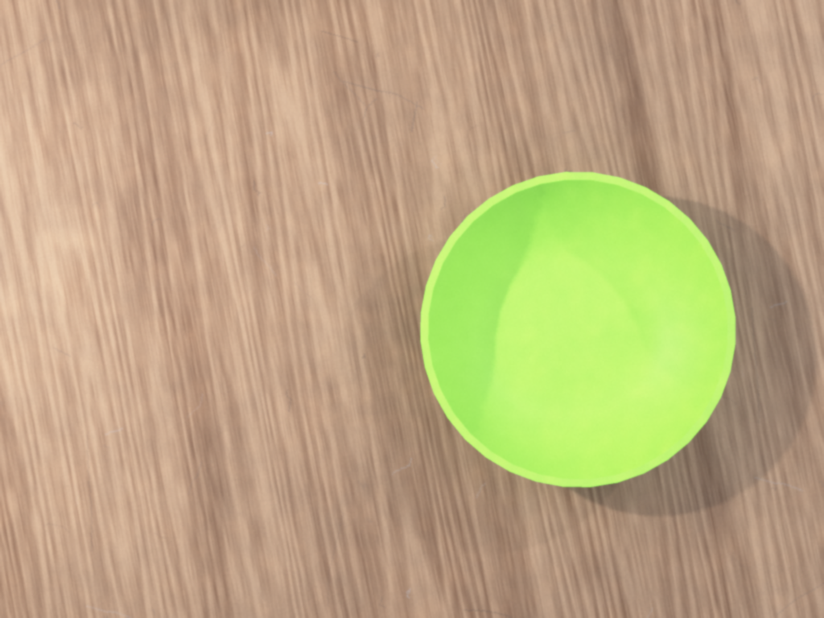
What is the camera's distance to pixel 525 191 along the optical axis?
1.475 feet

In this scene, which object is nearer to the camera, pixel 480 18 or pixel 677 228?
pixel 677 228

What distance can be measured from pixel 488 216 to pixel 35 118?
0.662ft

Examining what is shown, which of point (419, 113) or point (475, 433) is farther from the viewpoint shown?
point (419, 113)

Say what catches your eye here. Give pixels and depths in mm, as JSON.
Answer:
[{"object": "bowl", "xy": [578, 329], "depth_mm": 473}]

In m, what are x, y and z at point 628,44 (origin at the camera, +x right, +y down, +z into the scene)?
(0.094, -0.115, 0.481)

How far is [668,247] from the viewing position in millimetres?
460

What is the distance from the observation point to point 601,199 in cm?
45.7

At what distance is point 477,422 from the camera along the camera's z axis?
0.454 metres

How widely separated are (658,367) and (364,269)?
0.434 feet

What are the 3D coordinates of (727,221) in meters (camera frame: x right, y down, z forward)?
(0.137, -0.038, 0.478)

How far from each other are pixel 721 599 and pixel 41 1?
391 millimetres

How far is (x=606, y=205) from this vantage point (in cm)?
46.0

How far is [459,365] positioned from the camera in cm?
46.1

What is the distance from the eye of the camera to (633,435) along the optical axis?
18.07 inches

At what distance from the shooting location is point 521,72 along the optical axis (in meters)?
0.481

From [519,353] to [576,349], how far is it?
0.96 inches
